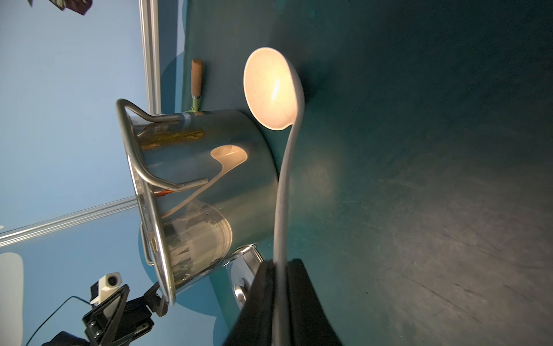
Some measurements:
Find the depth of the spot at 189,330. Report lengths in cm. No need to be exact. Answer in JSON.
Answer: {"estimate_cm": 71}
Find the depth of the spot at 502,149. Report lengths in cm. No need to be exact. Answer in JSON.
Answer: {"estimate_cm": 12}
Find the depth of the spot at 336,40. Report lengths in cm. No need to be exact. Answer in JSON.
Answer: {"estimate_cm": 19}
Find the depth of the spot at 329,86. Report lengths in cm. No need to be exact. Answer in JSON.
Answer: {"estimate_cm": 20}
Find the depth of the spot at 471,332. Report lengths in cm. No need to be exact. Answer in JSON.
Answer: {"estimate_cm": 15}
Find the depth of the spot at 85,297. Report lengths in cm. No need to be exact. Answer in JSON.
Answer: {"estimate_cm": 66}
